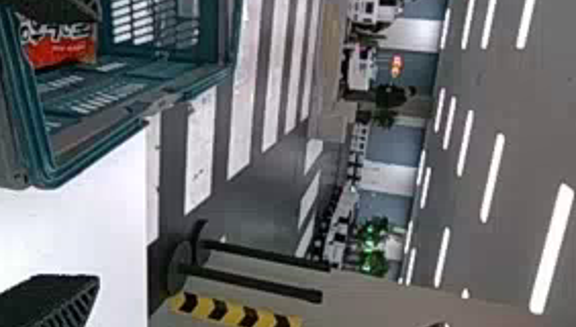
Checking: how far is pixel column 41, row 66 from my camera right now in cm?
approximately 38 cm
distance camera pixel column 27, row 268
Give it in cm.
approximately 43 cm
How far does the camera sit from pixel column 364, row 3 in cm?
approximately 854 cm
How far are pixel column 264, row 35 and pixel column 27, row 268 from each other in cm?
approximately 350 cm
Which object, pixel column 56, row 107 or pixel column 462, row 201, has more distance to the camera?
pixel column 462, row 201
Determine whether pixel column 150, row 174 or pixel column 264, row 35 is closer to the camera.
pixel column 150, row 174
